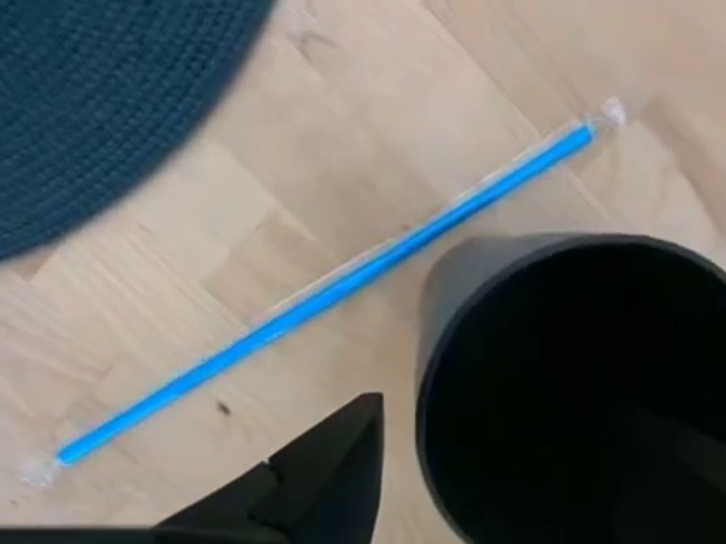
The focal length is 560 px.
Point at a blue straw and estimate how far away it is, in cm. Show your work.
Pixel: (348, 284)
Endpoints: (59, 462), (593, 131)
Apparent span = sqrt((593 - 59)^2 + (462 - 131)^2) = 628 px
Actual span ≈ 26.6 cm
Distance = focal length * actual span / apparent span = 560 * 26.6 / 628 = 23.7 cm
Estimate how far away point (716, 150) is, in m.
0.23
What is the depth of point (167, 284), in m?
0.23
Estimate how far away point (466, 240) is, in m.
0.23
